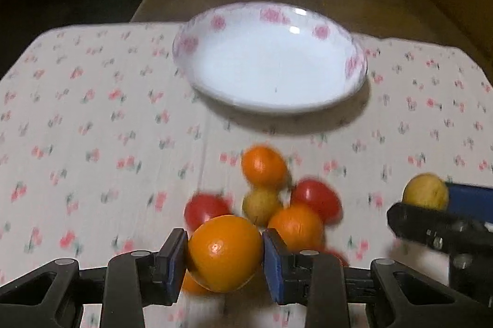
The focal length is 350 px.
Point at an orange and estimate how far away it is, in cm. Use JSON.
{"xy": [224, 251], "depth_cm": 13.4}
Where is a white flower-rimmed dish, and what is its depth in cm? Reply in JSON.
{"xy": [278, 59], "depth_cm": 35.2}
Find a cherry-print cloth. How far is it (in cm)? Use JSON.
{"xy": [86, 153], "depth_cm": 27.0}
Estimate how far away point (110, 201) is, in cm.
24.3
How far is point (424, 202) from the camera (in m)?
0.16
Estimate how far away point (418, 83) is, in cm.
34.2
